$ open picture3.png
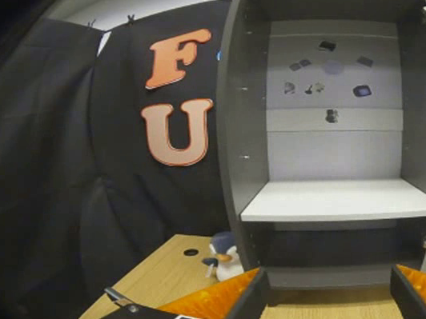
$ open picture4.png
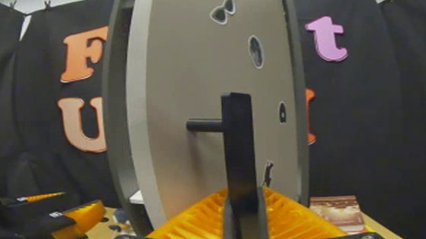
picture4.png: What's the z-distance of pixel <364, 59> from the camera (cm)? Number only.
91.7
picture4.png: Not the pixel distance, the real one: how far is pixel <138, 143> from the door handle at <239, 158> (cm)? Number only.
5.6
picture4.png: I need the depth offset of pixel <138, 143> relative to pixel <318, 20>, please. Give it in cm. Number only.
-83.9
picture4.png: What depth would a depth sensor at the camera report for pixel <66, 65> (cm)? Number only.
86.5
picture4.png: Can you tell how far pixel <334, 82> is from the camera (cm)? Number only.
94.1
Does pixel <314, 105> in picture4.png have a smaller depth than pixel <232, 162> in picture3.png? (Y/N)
N.
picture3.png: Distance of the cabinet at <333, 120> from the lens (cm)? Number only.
61.3
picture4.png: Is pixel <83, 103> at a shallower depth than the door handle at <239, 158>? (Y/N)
N.
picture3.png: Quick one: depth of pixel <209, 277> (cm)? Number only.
71.6
